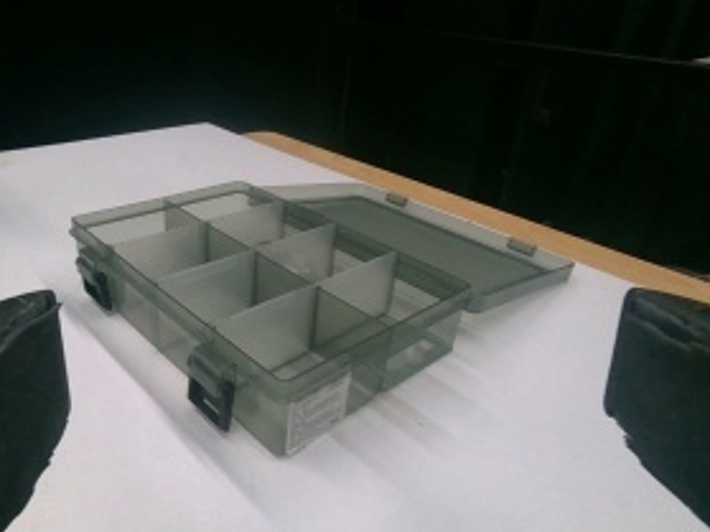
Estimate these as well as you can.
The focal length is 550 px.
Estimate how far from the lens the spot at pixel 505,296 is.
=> 347 mm
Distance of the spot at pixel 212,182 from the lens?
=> 504 mm
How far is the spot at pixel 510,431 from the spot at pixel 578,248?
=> 260 mm
